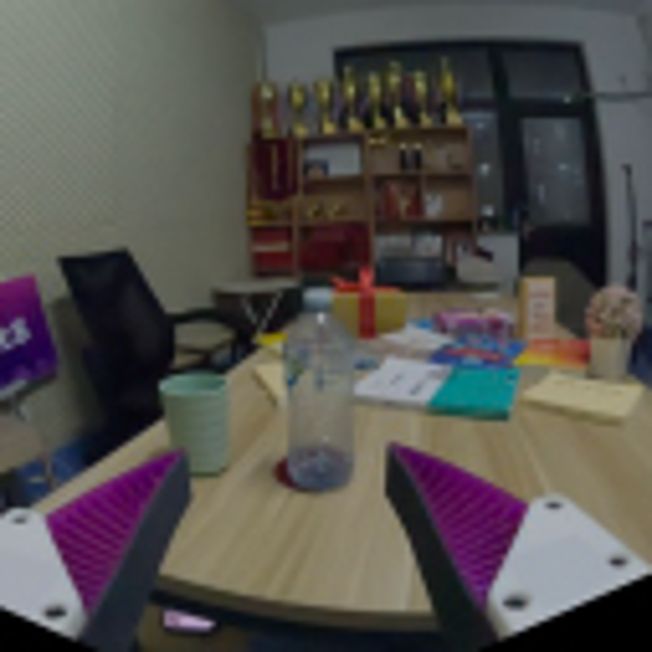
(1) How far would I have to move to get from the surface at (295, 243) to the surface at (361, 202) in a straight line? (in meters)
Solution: 0.650 m
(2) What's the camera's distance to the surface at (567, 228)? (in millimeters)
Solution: 3486 mm
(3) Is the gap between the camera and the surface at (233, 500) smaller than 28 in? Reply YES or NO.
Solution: YES
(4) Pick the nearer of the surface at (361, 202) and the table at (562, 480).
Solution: the table at (562, 480)
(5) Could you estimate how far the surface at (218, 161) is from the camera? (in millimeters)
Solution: 3101 mm
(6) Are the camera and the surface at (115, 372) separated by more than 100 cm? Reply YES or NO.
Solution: YES
